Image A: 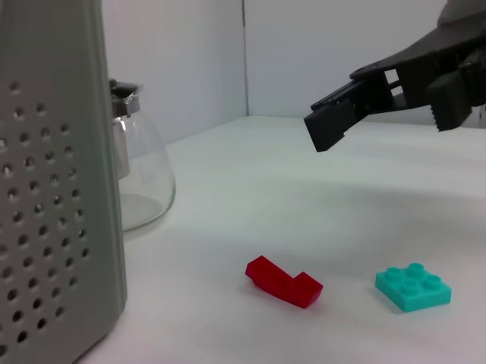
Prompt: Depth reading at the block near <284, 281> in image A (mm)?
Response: 290mm

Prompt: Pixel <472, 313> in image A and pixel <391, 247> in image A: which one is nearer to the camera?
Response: Pixel <472, 313> in image A

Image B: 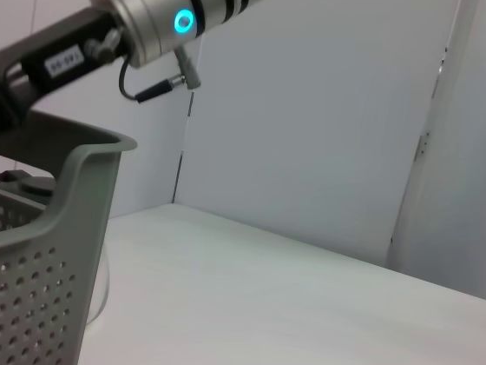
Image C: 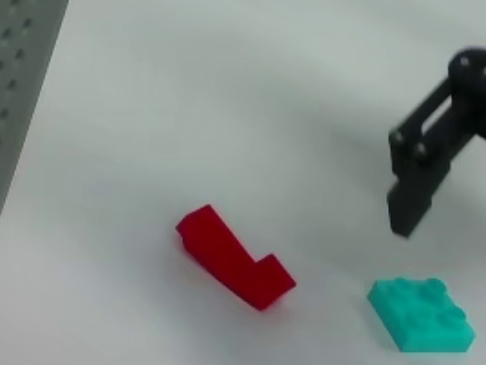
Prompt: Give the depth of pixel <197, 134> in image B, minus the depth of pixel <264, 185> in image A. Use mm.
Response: 468mm

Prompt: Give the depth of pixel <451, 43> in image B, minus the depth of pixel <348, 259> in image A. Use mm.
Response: 507mm

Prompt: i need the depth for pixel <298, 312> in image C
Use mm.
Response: 426mm

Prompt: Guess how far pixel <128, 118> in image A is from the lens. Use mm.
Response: 388mm

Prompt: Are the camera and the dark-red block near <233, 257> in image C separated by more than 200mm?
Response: Yes

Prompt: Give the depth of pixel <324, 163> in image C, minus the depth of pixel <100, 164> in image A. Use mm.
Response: 300mm

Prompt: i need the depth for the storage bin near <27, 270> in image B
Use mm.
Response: 249mm

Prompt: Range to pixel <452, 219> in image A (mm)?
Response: 394mm

